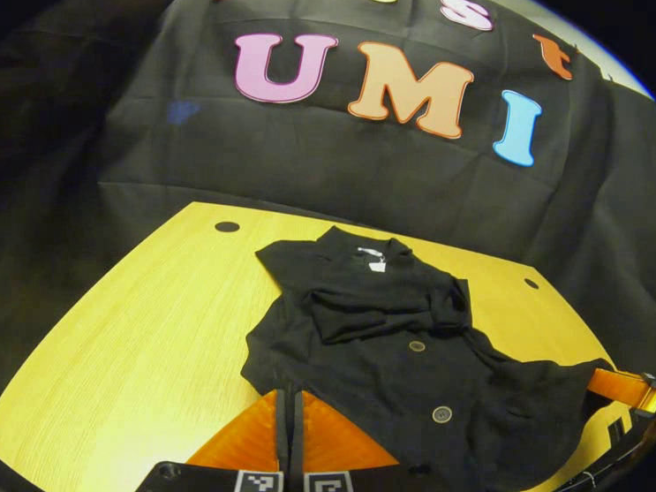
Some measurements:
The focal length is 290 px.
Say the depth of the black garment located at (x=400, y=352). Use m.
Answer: It's roughly 0.275 m from the lens.
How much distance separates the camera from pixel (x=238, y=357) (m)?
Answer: About 0.246 m.
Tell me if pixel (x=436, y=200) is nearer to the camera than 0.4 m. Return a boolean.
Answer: False
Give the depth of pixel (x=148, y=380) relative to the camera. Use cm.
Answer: The camera is 18.7 cm from pixel (x=148, y=380).
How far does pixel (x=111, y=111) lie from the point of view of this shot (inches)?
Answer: Around 23.1 in.
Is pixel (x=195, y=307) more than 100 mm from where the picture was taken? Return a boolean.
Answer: True
